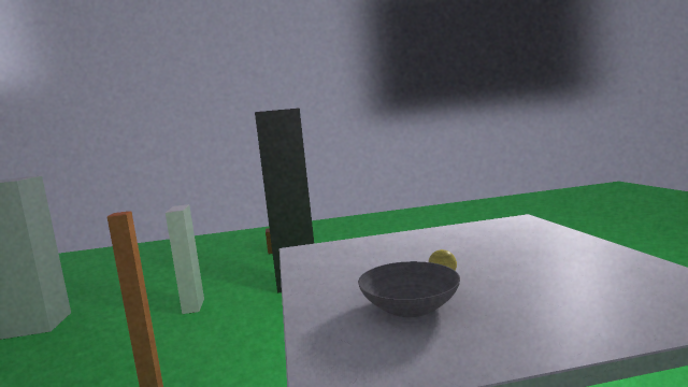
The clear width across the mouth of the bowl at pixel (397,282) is 17cm.
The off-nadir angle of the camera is 80 degrees.
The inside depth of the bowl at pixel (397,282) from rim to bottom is 5cm.
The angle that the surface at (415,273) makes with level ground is 53 degrees.
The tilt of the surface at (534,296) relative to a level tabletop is 0 degrees.
